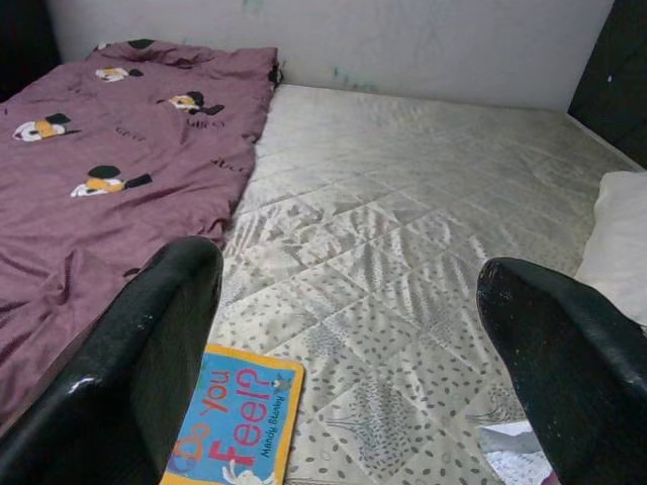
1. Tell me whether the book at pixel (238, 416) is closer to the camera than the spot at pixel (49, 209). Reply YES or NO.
YES
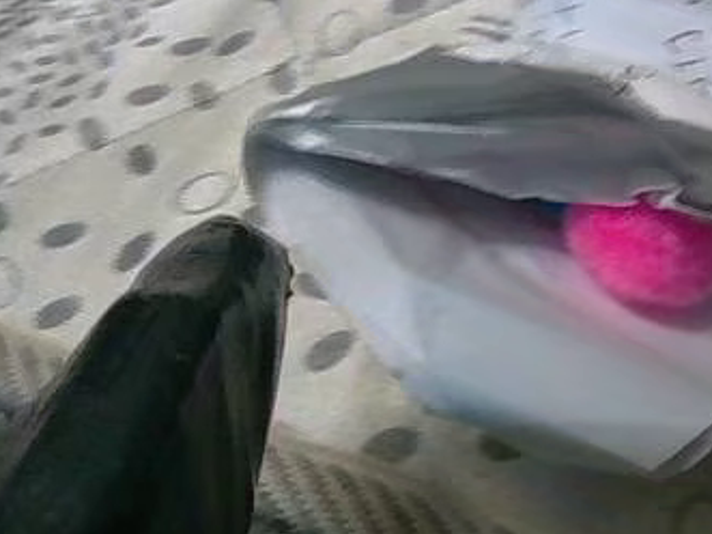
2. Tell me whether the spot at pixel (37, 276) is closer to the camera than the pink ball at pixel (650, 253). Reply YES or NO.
NO
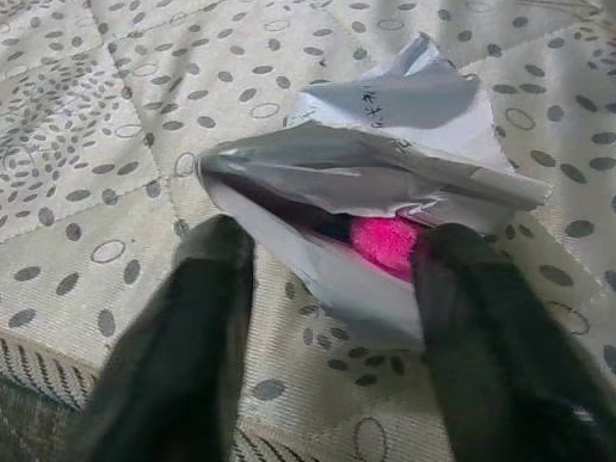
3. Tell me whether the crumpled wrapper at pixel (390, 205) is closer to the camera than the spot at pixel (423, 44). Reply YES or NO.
YES
